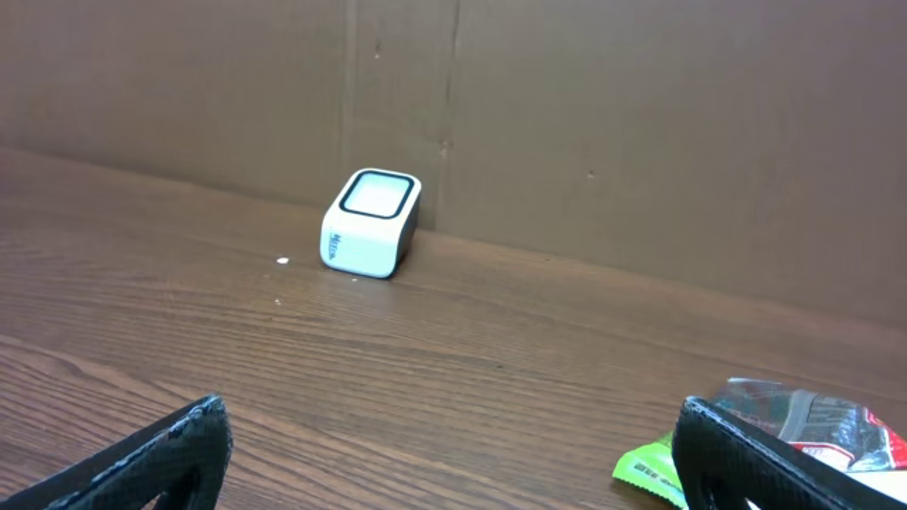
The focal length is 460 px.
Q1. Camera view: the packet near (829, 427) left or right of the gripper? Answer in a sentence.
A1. Horizontally, the packet near (829, 427) is offset from the gripper to the right.

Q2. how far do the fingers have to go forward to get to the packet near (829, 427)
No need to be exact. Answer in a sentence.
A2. Projected onto the approach axis, the distance from the fingertips to the packet near (829, 427) comes to 14 cm.

